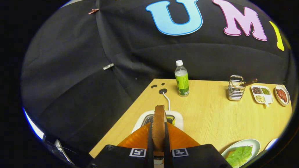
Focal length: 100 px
Operator: I need to know: is the toaster @ <175, 117> nearer the camera than pixel <99, 104> is?
A. No
B. Yes
Robot: B. Yes
Operator: Tell me which of pixel <190, 115> and pixel <115, 100> sits nearer to the lens.
A. pixel <190, 115>
B. pixel <115, 100>
Robot: A. pixel <190, 115>
Operator: Report the depth value at pixel <131, 82>.
A. 1952 millimeters
B. 898 millimeters
Robot: B. 898 millimeters
Operator: how far is the toaster @ <175, 117> from pixel <131, 82> in real life
A. 253 millimeters
B. 733 millimeters
C. 431 millimeters
Robot: B. 733 millimeters
Operator: Tell me if pixel <202, 78> is beyond 1000 millimeters from the camera.
A. Yes
B. No
Robot: B. No
Operator: Which object lies further away from the lens, pixel <177, 140> or pixel <185, 50>?
A. pixel <177, 140>
B. pixel <185, 50>
Robot: B. pixel <185, 50>
